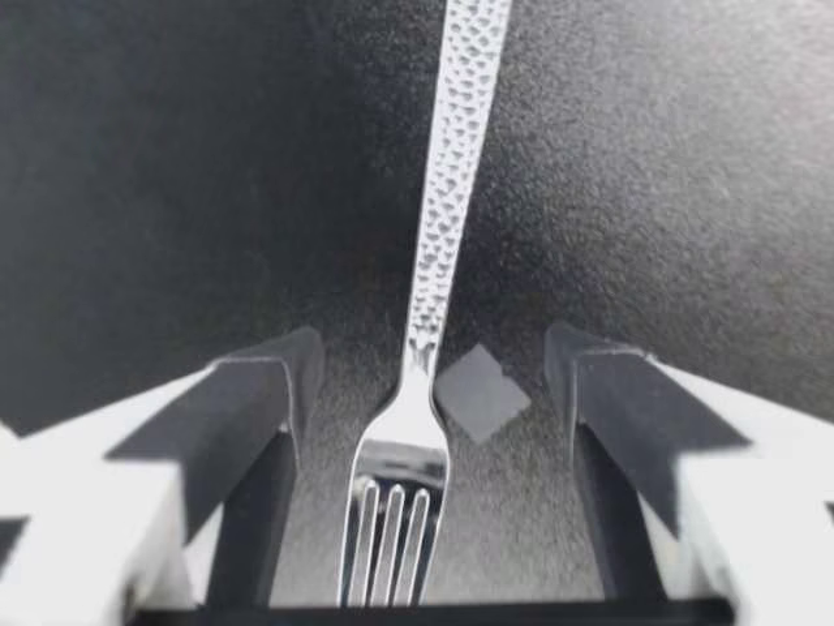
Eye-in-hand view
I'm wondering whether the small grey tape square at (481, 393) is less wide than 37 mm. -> yep
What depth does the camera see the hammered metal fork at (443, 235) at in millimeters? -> 201
